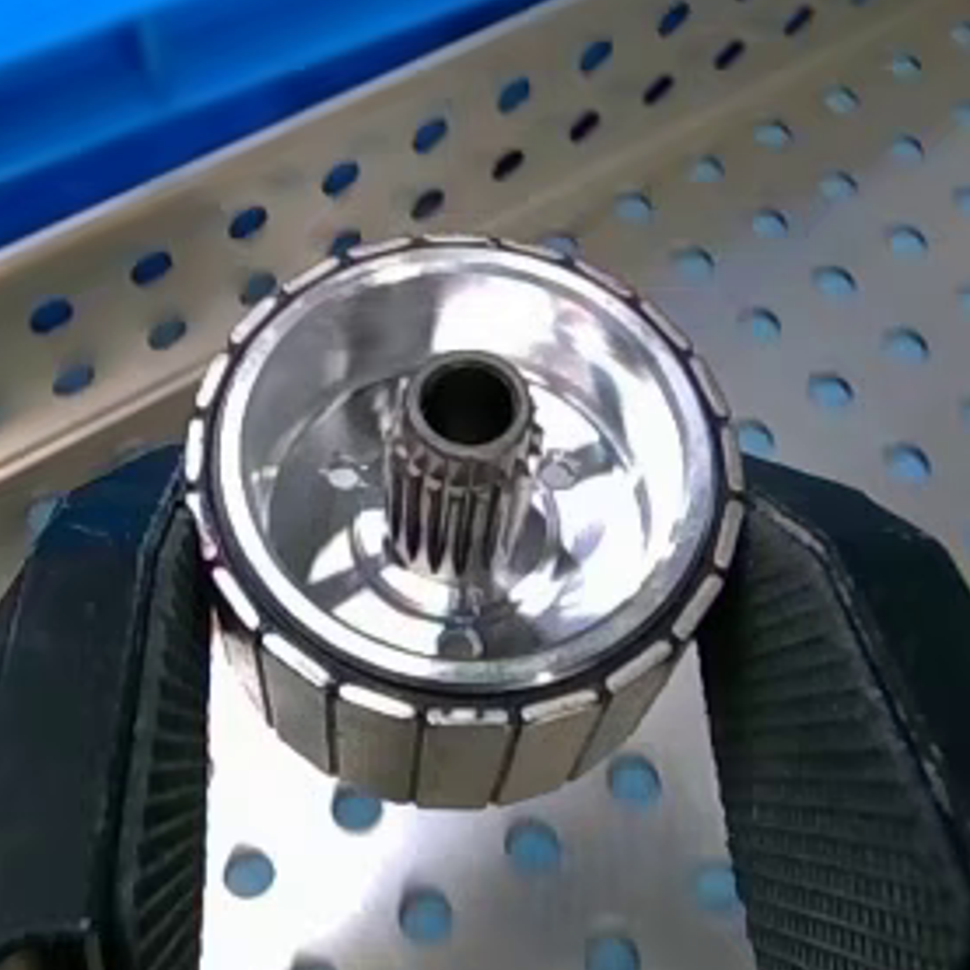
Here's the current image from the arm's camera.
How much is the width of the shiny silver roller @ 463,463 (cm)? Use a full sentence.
The real width of the shiny silver roller @ 463,463 is roughly 3.3 cm.
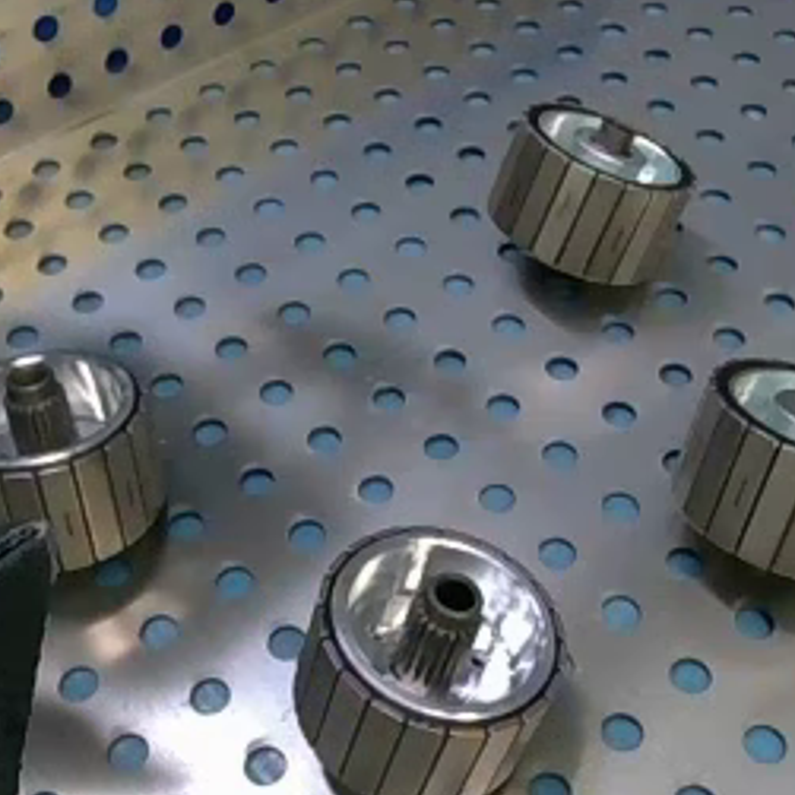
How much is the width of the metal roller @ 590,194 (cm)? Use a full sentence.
The real width of the metal roller @ 590,194 is roughly 3.5 cm.
